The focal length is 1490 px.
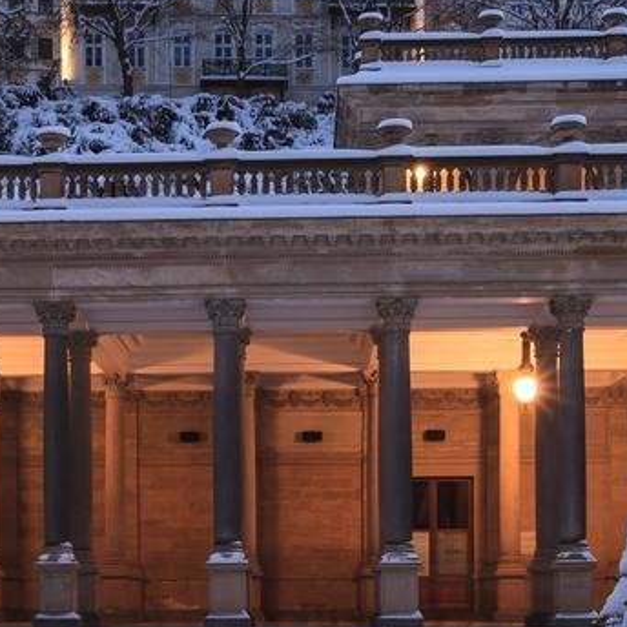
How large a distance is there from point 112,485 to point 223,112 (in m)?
11.5

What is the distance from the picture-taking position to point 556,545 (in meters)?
24.2

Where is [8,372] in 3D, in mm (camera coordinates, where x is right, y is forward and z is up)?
(-6291, 30472, -1227)

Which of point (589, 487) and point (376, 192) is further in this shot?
point (589, 487)

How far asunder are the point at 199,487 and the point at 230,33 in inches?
1374

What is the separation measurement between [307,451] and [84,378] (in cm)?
775

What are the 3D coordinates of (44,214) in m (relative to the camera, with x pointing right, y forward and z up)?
(-4.26, 23.44, 1.57)

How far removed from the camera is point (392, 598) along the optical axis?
23.0m

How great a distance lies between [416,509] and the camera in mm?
31161

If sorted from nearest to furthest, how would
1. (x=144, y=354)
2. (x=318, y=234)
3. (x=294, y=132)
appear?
(x=318, y=234), (x=144, y=354), (x=294, y=132)

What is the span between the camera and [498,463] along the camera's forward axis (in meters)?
30.3

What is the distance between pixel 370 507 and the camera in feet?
101

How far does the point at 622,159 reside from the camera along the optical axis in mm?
24263

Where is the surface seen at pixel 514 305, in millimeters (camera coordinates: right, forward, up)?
(3328, 25077, 141)

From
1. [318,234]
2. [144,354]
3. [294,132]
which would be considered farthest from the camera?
[294,132]

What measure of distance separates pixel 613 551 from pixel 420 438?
4.63 metres

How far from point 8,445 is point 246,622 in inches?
381

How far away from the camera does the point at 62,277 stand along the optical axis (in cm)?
2366

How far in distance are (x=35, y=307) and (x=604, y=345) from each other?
1143 cm

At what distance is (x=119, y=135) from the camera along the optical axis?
49.0 m

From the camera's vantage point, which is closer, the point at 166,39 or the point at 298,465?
the point at 298,465

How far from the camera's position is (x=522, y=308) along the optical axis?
82.9ft

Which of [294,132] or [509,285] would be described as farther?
[294,132]
